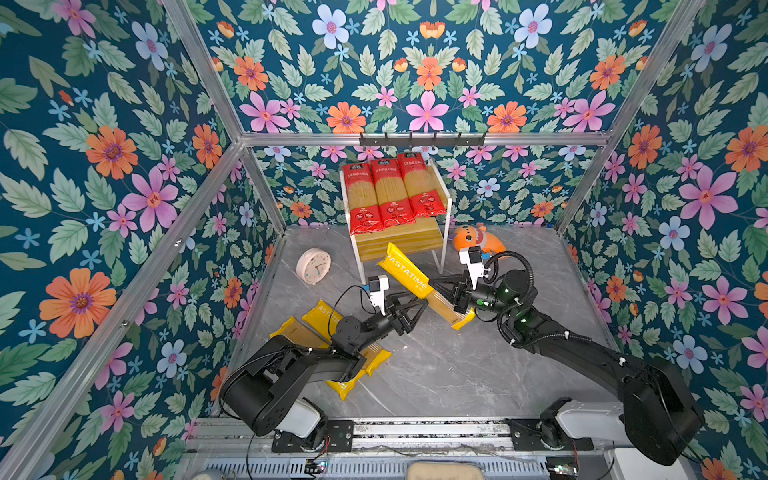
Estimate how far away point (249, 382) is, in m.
0.459
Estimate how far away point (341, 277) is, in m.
1.085
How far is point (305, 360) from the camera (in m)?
0.483
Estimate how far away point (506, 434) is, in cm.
76.7
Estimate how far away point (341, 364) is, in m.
0.627
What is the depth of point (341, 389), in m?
0.820
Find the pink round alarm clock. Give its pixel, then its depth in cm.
(314, 265), 101.5 cm
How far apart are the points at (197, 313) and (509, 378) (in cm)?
89.7
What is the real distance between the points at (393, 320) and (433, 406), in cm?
31.5
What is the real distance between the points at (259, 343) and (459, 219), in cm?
87.2
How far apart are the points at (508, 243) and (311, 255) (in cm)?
75.5
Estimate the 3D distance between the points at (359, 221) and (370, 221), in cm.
2.8
